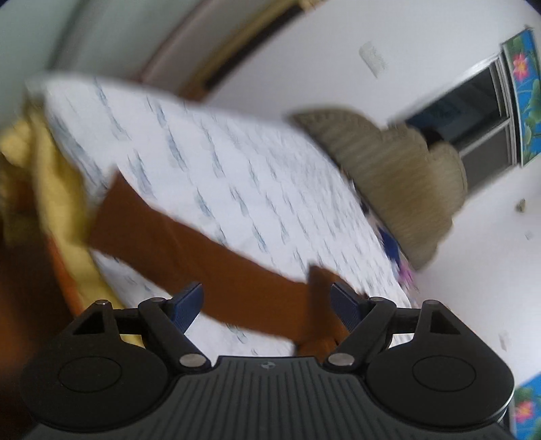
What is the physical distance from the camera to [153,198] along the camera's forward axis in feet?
0.737

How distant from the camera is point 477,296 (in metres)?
1.776

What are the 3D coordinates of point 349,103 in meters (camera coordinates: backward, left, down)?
(-1.181, -0.432, -0.640)

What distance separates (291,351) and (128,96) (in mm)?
360

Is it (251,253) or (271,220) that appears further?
(271,220)

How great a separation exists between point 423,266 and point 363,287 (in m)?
2.155

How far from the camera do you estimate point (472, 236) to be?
6.503ft

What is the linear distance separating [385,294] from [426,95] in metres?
1.177

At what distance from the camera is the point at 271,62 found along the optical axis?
1.027 metres

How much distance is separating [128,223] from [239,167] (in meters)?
0.216

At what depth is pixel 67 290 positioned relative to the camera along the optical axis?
5.21 inches

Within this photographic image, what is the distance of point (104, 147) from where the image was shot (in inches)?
7.25

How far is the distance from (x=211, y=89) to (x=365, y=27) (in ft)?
2.625

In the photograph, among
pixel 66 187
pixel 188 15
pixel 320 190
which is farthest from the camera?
pixel 188 15

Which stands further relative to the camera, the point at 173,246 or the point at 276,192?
the point at 276,192

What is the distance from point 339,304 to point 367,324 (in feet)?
0.168

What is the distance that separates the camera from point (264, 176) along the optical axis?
0.423 meters

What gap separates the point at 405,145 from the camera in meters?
1.294

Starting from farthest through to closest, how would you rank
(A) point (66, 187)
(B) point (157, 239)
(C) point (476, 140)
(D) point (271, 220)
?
(C) point (476, 140), (D) point (271, 220), (B) point (157, 239), (A) point (66, 187)

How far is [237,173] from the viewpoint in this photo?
0.364 meters

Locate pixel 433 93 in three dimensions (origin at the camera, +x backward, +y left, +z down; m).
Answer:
(-1.104, -0.972, -0.770)

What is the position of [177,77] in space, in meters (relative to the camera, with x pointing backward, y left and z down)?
(-1.054, 0.454, -0.737)

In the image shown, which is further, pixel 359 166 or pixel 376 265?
pixel 359 166
